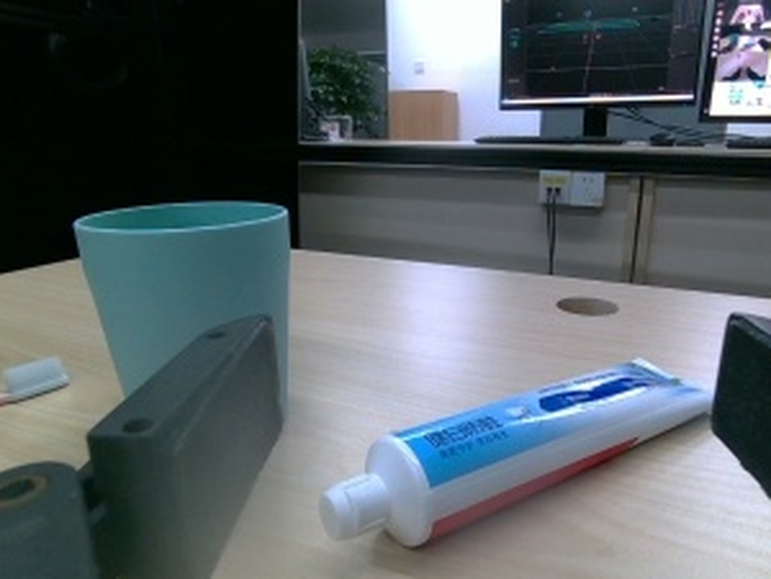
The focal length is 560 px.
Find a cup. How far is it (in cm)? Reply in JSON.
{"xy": [186, 263], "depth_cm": 21.0}
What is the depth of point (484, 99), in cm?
227.7
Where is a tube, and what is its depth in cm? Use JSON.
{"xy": [451, 469], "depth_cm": 18.3}
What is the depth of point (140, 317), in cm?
21.6
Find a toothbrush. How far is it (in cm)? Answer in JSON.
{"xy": [39, 376], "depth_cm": 30.3}
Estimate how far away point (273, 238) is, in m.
0.235
